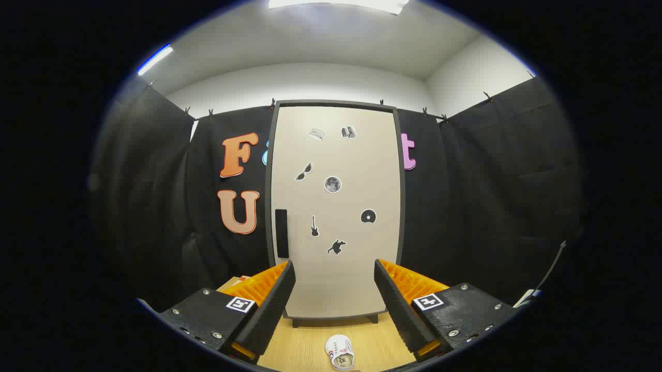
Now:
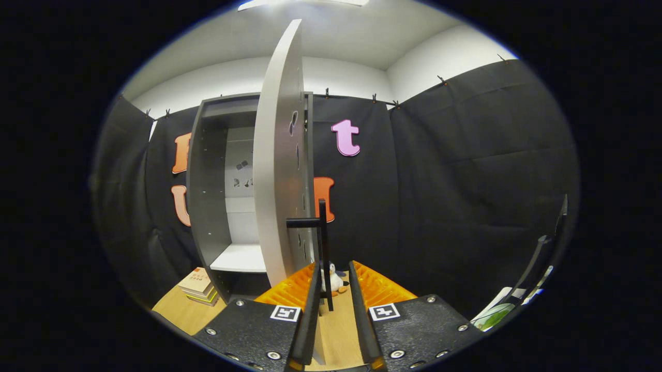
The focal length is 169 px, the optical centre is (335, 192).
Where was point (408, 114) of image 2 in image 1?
[457, 129]
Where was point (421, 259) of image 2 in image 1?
[464, 268]
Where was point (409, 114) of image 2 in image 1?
[458, 129]
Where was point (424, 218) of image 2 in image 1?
[470, 230]
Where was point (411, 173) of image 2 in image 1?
[461, 187]
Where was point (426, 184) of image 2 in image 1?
[475, 198]
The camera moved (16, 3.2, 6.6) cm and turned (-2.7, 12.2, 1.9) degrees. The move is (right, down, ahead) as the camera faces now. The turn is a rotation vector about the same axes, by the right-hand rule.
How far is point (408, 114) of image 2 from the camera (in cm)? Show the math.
Same point in image 1: (457, 129)
Lens distortion: too large to triangulate
Estimated depth ≈ 103.3 cm
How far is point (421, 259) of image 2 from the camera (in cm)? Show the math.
Same point in image 1: (464, 268)
Lens distortion: too large to triangulate
Estimated depth ≈ 100.4 cm
